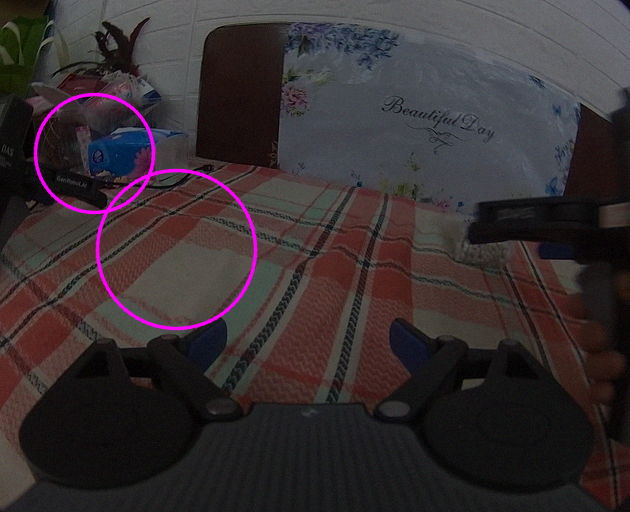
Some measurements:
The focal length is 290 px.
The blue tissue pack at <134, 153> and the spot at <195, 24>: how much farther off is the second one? Approximately 6.8 cm
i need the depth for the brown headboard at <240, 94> Approximately 41.5 cm
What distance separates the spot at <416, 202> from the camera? Approximately 38.3 cm
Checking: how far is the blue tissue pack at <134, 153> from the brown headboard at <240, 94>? Approximately 19.8 cm
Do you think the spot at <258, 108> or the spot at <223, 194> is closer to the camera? The spot at <223, 194>
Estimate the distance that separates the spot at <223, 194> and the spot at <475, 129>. Approximately 34.8 cm
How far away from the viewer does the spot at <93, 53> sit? Approximately 39.6 cm
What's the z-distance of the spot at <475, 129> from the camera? Approximately 33.6 cm
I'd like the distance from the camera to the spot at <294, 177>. Approximately 41.0 cm
